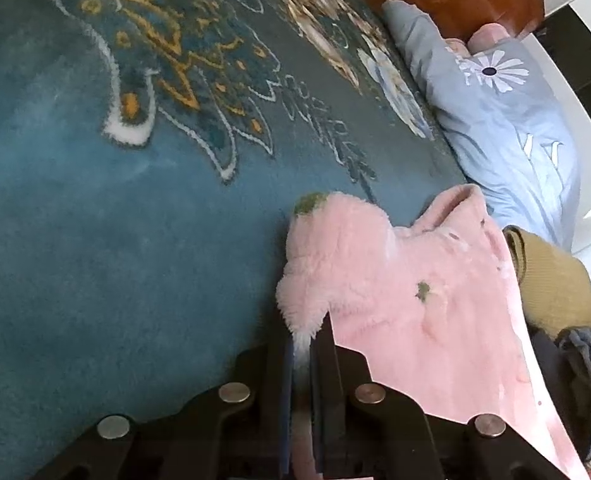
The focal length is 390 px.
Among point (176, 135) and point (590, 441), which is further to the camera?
point (590, 441)

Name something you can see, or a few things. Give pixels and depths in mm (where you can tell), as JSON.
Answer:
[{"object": "fluffy pink garment", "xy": [415, 300]}, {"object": "light blue flowered quilt", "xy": [510, 123], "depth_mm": 858}]

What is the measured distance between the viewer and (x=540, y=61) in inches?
57.84

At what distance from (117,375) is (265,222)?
8.2cm

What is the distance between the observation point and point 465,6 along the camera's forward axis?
0.935 metres

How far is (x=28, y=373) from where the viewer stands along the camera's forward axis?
62 mm

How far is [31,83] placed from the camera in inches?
3.32

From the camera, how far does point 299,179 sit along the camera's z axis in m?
0.179

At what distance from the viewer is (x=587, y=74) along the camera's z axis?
1341 mm

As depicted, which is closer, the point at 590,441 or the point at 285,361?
the point at 285,361

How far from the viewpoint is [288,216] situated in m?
0.159

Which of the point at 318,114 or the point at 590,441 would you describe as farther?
the point at 590,441

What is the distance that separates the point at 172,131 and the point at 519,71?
3.876 ft

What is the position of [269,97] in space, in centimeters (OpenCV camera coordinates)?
(-1.4, -7.5, 19.6)

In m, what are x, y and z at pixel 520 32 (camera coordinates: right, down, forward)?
(0.946, -0.845, 1.253)

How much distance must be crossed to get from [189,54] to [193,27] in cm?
2.4

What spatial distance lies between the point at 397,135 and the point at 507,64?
86.7 centimetres

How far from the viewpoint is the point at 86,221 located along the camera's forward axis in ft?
0.285
